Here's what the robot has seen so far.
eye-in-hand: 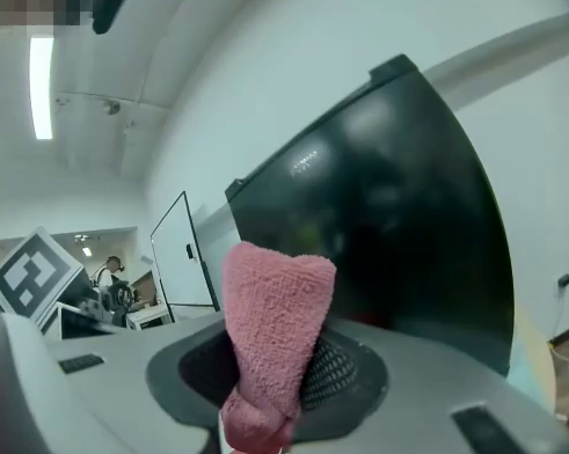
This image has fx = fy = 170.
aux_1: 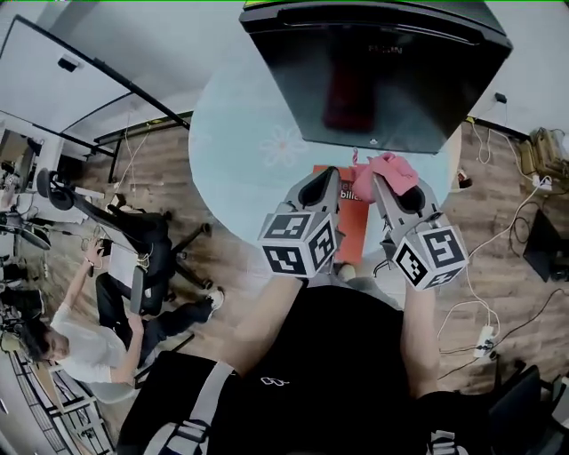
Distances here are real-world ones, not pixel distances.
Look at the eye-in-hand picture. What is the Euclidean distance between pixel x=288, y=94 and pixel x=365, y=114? 0.803 metres
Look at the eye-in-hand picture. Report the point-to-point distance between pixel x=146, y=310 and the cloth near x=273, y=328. 2.970 metres
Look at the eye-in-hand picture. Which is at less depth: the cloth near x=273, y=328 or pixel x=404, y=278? the cloth near x=273, y=328
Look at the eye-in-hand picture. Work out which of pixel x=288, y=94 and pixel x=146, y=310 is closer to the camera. pixel x=288, y=94
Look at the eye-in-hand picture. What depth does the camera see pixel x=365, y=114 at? 0.193 metres
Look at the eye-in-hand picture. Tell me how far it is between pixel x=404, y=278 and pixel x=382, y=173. 0.134 metres
